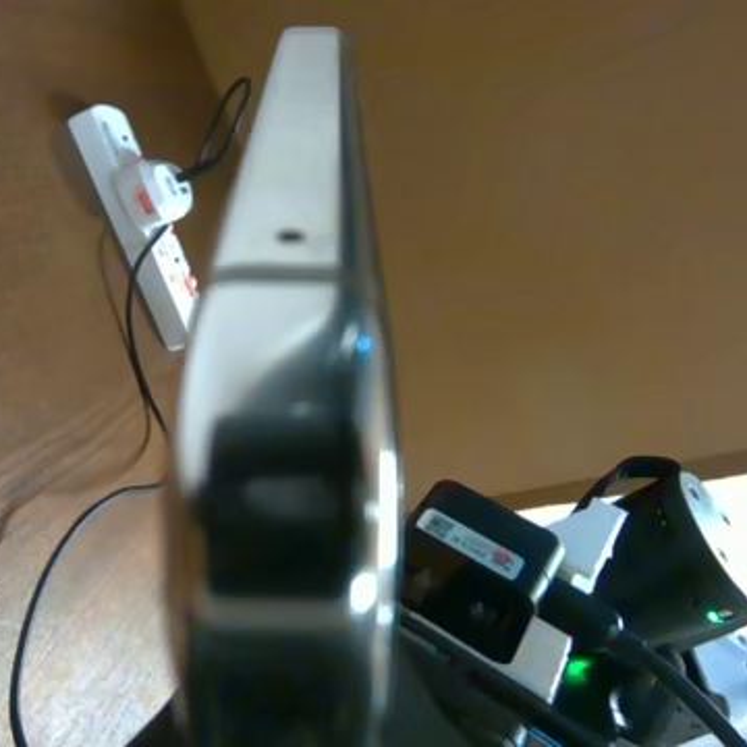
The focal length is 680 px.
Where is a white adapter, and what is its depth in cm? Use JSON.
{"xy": [144, 194], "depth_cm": 52.2}
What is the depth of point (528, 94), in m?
0.755
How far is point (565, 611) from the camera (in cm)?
19.4
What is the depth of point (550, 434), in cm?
81.1
